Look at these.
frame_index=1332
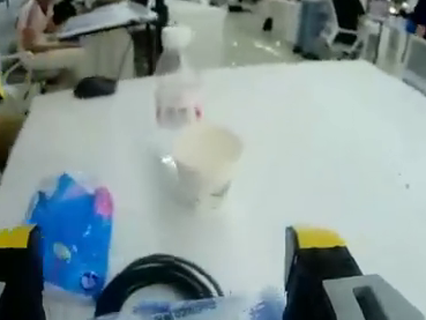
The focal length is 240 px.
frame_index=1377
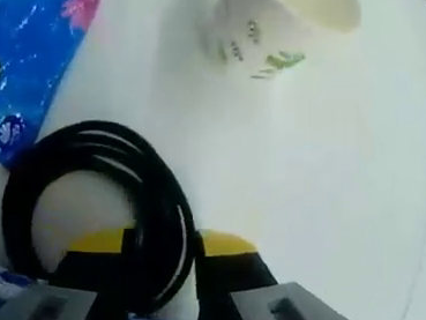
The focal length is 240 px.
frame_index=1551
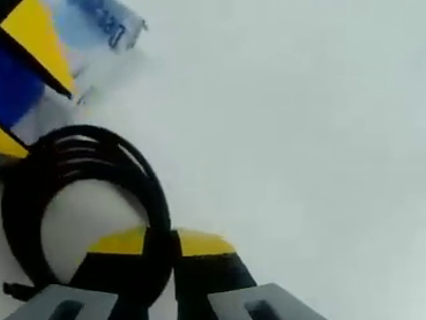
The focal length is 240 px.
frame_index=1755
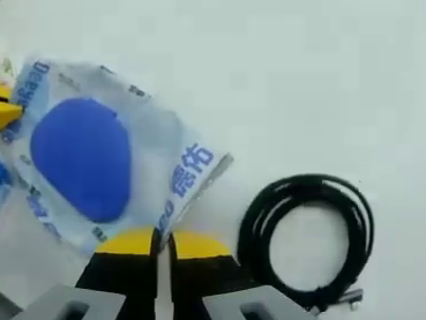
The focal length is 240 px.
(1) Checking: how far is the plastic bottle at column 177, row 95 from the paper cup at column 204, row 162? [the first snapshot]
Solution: Around 8.6cm.
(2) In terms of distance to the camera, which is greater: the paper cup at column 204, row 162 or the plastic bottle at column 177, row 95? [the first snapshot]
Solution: The plastic bottle.
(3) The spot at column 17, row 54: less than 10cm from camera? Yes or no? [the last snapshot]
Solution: no
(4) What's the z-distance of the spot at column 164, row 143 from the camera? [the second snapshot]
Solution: Its depth is about 13.4cm.
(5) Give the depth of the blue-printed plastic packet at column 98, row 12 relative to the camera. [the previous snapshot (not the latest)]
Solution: Maybe 12.5cm.
